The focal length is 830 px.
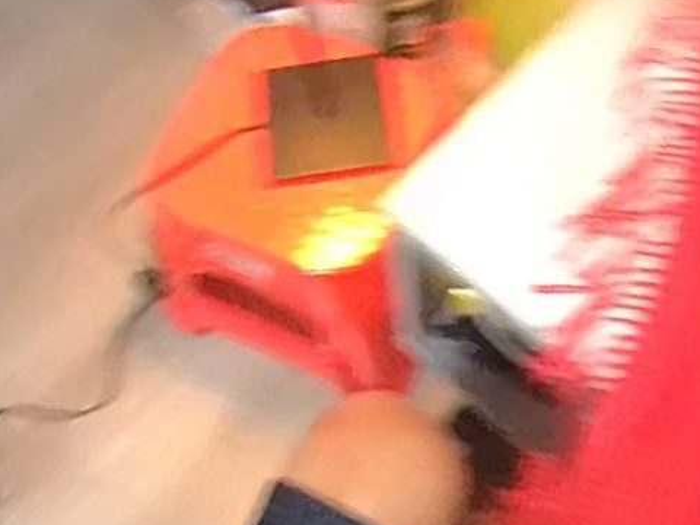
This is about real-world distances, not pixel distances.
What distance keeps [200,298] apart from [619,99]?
1.764 feet

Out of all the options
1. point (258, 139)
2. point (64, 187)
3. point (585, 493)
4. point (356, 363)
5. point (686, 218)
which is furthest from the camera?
point (64, 187)

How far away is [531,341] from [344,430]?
125 millimetres

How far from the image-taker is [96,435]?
0.951m

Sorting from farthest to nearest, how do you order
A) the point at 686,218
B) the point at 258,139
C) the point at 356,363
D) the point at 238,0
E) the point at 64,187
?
the point at 64,187 → the point at 238,0 → the point at 356,363 → the point at 258,139 → the point at 686,218

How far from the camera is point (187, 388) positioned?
0.948 m

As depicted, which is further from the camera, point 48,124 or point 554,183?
point 48,124

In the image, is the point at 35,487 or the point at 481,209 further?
the point at 35,487

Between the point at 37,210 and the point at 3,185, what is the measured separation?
0.059 m

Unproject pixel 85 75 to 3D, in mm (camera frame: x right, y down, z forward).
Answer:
(-390, -278, 1200)

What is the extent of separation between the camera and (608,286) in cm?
51.6

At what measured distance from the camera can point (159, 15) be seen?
1189 millimetres

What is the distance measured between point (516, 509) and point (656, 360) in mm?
123

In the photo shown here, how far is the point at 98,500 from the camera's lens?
3.015 ft

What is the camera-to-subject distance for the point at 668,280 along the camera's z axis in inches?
20.11

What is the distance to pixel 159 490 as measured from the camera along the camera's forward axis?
3.011ft

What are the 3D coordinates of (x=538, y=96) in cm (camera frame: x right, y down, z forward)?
(13.3, -11.7, 56.8)

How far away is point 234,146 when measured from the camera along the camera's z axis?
80.8 centimetres

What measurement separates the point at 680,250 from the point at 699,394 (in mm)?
92

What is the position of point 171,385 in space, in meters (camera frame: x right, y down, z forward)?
(-0.201, 0.136, 0.952)

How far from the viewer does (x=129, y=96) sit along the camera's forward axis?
1192 mm

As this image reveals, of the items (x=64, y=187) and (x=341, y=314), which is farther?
(x=64, y=187)

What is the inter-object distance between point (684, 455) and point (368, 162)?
0.415 metres
